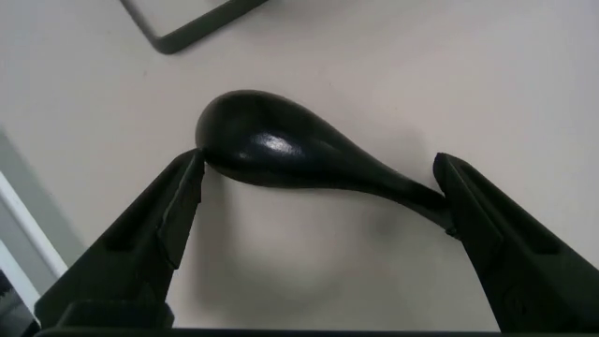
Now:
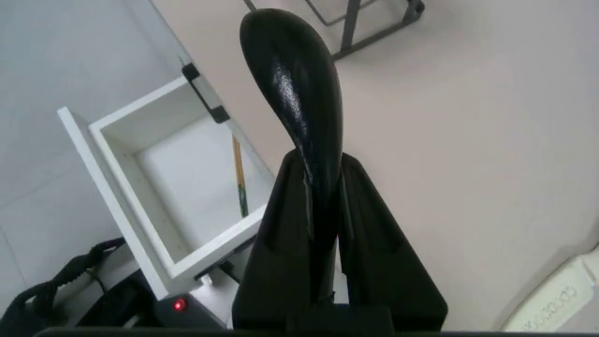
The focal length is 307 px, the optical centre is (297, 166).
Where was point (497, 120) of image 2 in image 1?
[539, 109]
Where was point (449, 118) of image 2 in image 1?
[458, 112]
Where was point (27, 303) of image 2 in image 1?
out of view
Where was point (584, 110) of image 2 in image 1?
out of view
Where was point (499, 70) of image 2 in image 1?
[542, 15]
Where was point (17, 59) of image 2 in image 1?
out of view
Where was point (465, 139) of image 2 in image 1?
[485, 152]
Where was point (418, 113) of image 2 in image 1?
[403, 108]
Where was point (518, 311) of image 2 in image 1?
out of view
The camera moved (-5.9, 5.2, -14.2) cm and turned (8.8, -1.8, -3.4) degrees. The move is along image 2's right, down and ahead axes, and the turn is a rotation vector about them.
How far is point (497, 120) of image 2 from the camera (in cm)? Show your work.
Match in image 1: (539, 109)
Lens distortion: small
Corrected for the turn = (539, 109) rotated by (-8.8, 1.8, 3.4) degrees = (553, 171)
Disparity in x = 553 - 497 = 56 px
Pixels from centre = 553 - 297 = 256 px
Depth = (focal length · move right - pixels from centre · move ahead) / disparity = (307 · (-5.9) - 256 · (-14.2)) / 56 = (-1811.3 - (-3635.2)) / 56 = 1823.9 / 56 = 32.6 cm
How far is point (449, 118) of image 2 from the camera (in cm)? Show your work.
Match in image 1: (458, 112)
Lens distortion: small
Corrected for the turn = (458, 112) rotated by (-8.8, 1.8, 3.4) degrees = (470, 169)
Disparity in y = 169 - 118 = 51 px
Pixels from centre = 169 - 166 = 3 px
Depth = (focal length · move down - pixels from centre · move ahead) / disparity = (307 · 5.2 - 3 · (-14.2)) / 51 = (1596.4 - (-42.6)) / 51 = 1639 / 51 = 32.1 cm
